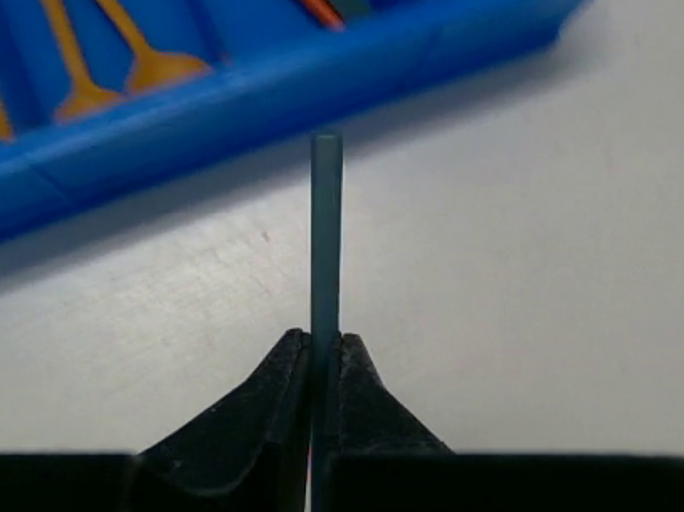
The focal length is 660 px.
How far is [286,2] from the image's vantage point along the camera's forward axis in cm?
31.6

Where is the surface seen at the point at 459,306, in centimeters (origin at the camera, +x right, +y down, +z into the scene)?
(5.5, 2.4, 30.9)

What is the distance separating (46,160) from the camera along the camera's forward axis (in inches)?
8.64

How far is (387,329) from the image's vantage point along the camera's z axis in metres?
0.30

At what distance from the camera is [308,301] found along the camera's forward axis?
0.986ft

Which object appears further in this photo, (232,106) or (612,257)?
(612,257)

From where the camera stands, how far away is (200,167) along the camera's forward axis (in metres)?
0.30

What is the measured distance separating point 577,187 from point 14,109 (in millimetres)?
264

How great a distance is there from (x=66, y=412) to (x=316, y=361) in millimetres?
189

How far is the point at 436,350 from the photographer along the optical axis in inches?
11.98

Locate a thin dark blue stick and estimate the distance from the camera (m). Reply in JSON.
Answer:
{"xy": [325, 227], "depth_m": 0.133}

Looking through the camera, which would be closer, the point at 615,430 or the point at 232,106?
the point at 232,106

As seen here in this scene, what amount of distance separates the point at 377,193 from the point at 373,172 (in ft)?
0.04

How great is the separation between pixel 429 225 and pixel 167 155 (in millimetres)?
123

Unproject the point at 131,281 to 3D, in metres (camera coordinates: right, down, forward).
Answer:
(-0.093, 0.011, 0.292)

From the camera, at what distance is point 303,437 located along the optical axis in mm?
119

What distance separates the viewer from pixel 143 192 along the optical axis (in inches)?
11.74

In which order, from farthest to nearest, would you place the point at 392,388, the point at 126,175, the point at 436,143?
the point at 436,143 > the point at 392,388 > the point at 126,175
